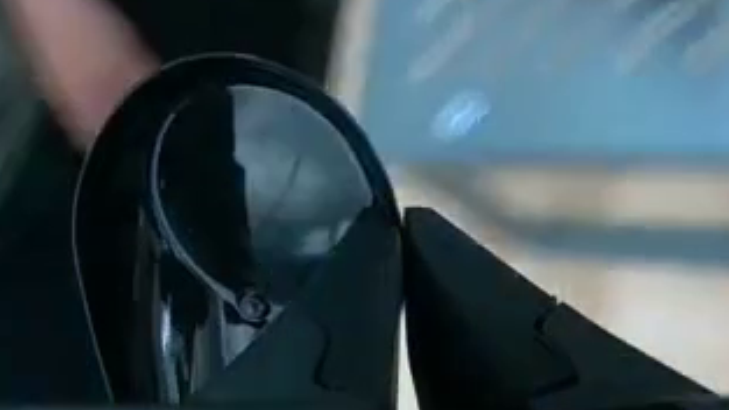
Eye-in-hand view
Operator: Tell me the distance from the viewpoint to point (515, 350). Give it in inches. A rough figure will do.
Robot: roughly 3in
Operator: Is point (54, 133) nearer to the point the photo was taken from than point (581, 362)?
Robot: no
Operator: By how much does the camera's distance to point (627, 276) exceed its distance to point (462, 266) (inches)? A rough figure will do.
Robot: roughly 9in
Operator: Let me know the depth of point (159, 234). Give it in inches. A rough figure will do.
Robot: roughly 5in
